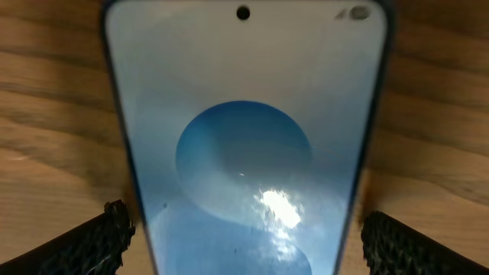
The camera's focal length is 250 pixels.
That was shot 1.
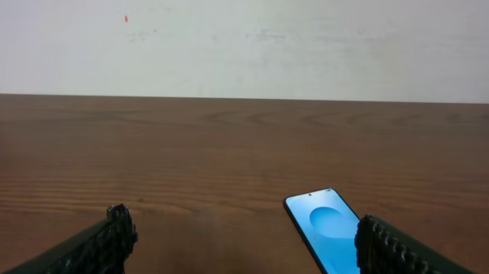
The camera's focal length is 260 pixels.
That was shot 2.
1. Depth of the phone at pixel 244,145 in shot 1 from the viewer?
I'd estimate 3.0 in.
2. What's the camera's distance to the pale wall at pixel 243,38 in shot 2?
22.1 in, roughly.
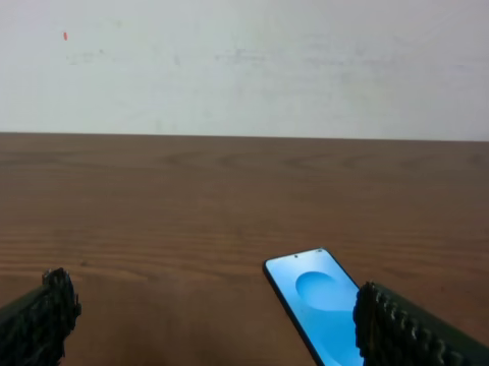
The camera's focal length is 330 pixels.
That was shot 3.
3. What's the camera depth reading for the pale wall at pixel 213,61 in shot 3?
Estimated at 22.1 in.
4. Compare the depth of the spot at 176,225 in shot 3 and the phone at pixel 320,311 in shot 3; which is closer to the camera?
The nearer one is the phone at pixel 320,311 in shot 3.
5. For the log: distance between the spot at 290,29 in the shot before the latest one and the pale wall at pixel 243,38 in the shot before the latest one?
The distance is about 4.0 in.
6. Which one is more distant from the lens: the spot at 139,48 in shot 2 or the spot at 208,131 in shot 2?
The spot at 139,48 in shot 2 is further away.
